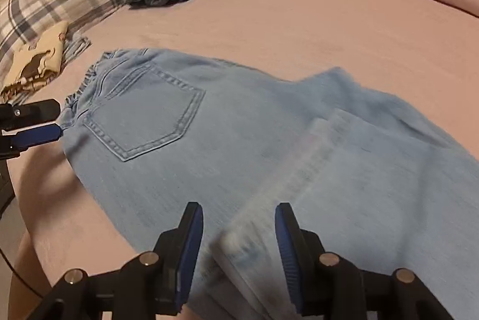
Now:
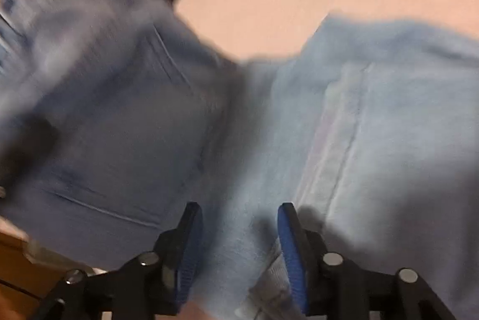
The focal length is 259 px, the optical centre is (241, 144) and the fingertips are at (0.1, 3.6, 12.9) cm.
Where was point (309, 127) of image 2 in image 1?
[290, 137]
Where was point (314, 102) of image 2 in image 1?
[297, 121]
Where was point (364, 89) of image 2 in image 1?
[345, 130]
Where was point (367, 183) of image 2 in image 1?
[330, 192]
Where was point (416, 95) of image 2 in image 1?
[382, 146]
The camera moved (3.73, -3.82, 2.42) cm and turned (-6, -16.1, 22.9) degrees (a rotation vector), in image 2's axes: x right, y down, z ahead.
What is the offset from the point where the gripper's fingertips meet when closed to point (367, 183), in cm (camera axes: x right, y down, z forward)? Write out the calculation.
In image 1: (330, 192)
Lens distortion: significant, but it mostly cancels in the depth
Without the rotation = (330, 192) rotated by (6, 16.1, -22.9) degrees = (429, 110)
Parallax in y = 110 - 183 = -73 px
Pixels from centre = 110 - 144 = -34 px
Depth = (focal length * move down - pixels from centre * move ahead) / parallax = (259 * (-3.82) - (-34) * 2.42) / (-73) = (-989.38 - (-82.28)) / (-73) = -907.1 / (-73) = 12.4 cm
Right of the camera: about 6.7 cm
Down from the camera: about 2.1 cm
Offset = (right, down, depth) - fingertips = (6.7, 2.1, 12.4) - (0.1, 3.6, 12.9) = (6.6, -1.5, -0.5) cm
Between the fingers? no
